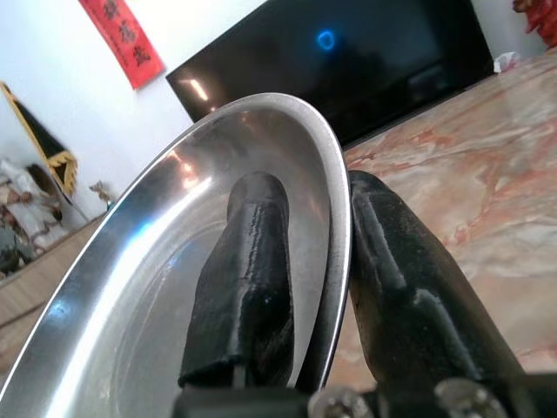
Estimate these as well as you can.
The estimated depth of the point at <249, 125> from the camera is 16cm.
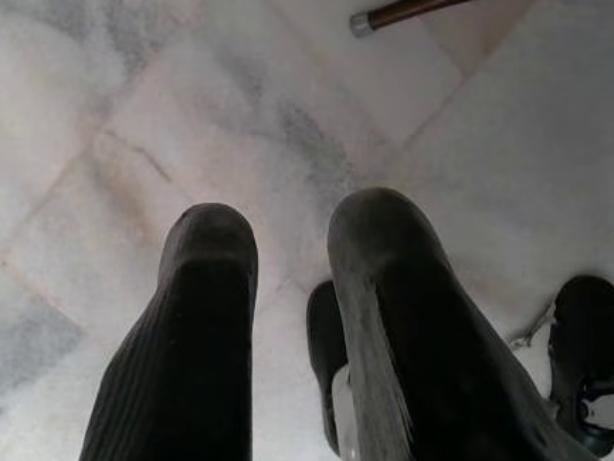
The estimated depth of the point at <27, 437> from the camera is 66cm.
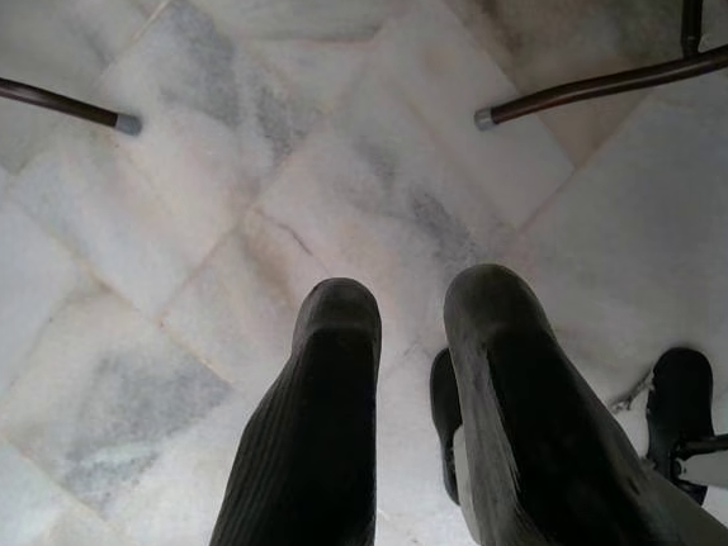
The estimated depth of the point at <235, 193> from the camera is 68cm.
